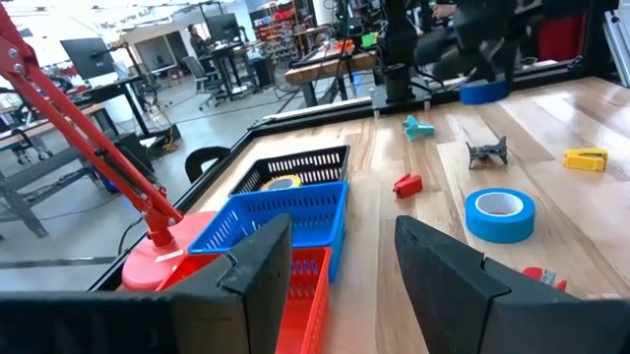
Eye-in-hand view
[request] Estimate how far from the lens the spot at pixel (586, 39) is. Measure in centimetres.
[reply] approx. 62 centimetres
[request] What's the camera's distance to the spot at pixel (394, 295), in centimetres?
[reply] approx. 29 centimetres
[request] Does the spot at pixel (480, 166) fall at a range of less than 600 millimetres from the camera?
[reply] yes
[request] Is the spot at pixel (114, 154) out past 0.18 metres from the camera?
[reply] yes
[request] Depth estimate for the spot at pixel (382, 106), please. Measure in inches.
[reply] approx. 29 inches
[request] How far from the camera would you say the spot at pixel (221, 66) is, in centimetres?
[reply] approx. 504 centimetres
